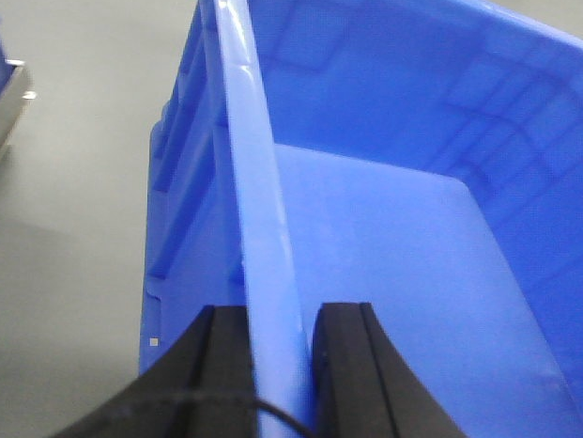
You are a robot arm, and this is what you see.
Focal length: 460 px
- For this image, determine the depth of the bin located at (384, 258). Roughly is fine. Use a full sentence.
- Along the camera's viewing axis, the bin located at (384, 258) is 38 cm out.
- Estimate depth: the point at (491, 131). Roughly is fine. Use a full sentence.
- Looking through the camera, the point at (491, 131) is about 42 cm away.
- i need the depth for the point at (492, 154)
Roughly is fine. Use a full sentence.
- In this image, the depth of the point at (492, 154) is roughly 44 cm.
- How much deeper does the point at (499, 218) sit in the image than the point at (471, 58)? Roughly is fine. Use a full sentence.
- Taking the point at (471, 58) as the reference, the point at (499, 218) is farther away by 10 cm.
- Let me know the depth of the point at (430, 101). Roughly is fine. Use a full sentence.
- From the lens, the point at (430, 101) is about 38 cm away.
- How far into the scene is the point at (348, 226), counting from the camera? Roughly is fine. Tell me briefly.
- The point at (348, 226) sits 38 cm from the camera.
